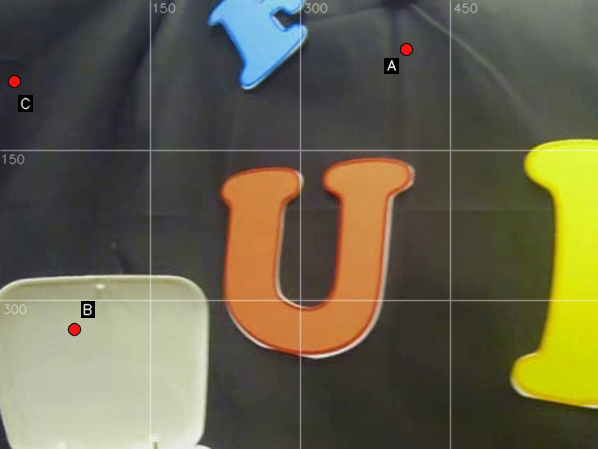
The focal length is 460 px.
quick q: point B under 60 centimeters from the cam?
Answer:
Yes
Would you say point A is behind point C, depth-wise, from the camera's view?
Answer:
No
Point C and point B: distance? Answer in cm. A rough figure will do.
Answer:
81
